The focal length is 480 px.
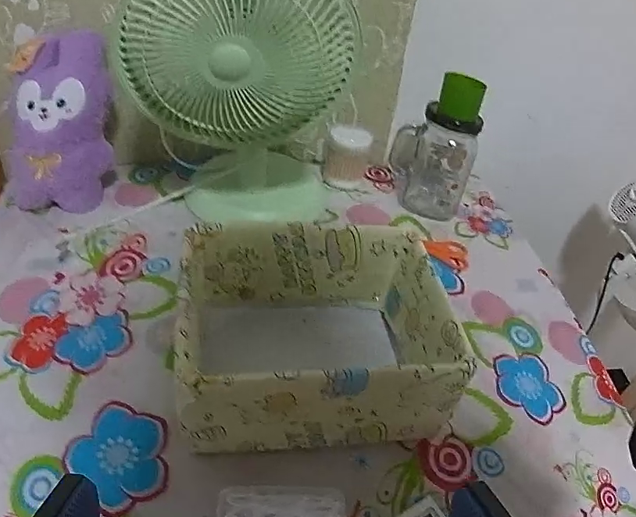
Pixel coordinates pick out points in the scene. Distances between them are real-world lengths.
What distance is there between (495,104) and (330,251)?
1.496 ft

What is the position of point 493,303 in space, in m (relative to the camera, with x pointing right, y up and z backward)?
(0.196, -0.044, -0.510)

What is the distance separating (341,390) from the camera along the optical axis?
0.942ft

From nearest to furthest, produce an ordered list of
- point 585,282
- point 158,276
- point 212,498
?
1. point 212,498
2. point 158,276
3. point 585,282

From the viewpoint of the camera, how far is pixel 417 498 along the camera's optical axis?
0.322 meters

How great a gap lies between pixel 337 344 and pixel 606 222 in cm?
78.5

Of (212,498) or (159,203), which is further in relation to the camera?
(159,203)

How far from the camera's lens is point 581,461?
1.196ft

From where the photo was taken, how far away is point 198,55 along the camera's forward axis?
36.8 cm

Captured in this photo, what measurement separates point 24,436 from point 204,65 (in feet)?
1.106

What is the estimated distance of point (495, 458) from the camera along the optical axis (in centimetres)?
35.9

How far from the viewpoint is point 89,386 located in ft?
1.168

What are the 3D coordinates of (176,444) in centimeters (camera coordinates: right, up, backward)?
(-10.7, -13.9, -33.0)

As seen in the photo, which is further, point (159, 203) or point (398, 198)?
point (398, 198)

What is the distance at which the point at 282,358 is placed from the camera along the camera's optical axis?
1.311 ft

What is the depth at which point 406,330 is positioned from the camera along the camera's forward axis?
0.400m

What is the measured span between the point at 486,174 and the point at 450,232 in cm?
23.4

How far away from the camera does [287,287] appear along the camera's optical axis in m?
0.425

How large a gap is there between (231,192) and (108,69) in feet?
0.718

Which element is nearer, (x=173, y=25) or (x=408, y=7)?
(x=173, y=25)

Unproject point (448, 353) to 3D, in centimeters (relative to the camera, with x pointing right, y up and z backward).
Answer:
(9.6, -6.6, -33.5)

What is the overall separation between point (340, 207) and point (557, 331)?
11.95 inches

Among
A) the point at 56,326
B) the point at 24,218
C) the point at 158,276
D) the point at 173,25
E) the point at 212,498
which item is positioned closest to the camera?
the point at 212,498
